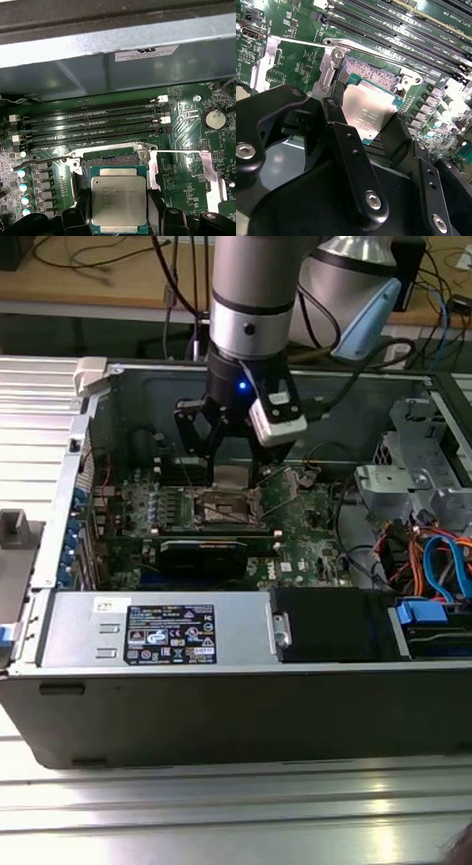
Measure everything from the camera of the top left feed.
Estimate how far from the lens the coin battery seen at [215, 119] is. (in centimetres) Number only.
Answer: 19.7
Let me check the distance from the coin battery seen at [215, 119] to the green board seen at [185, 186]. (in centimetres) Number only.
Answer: 7.7
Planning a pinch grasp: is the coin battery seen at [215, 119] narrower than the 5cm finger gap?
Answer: yes
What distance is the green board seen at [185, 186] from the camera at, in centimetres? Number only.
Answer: 20.3
